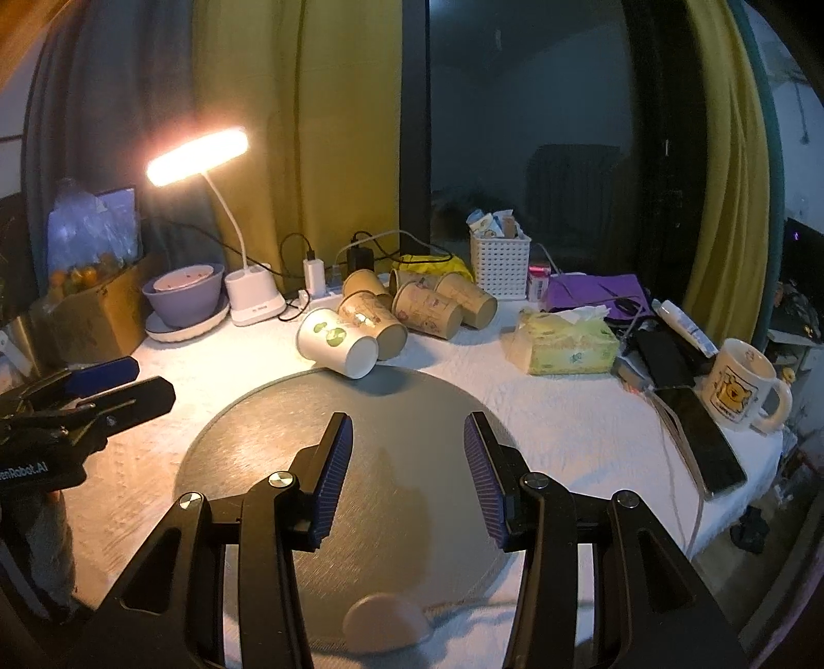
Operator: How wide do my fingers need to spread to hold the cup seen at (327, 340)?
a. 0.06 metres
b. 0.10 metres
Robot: a
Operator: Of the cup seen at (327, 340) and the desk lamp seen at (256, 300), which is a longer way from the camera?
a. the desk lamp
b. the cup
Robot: a
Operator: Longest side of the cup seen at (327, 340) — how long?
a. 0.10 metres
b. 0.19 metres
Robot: a
